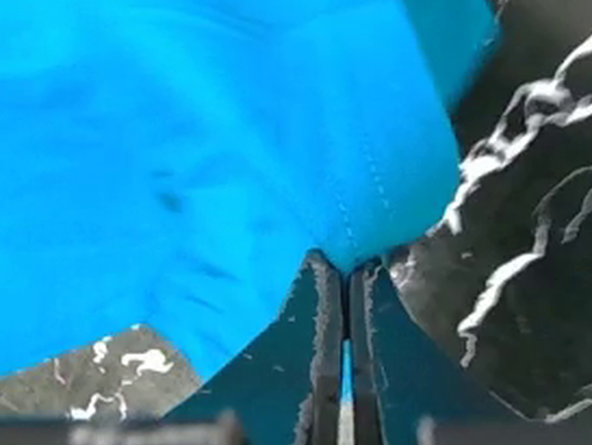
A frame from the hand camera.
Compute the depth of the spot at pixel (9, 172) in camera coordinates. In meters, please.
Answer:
0.40m
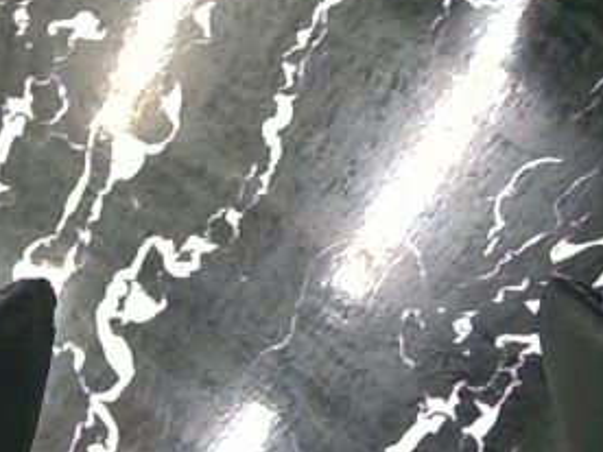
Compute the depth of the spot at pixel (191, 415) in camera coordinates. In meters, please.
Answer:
0.35m
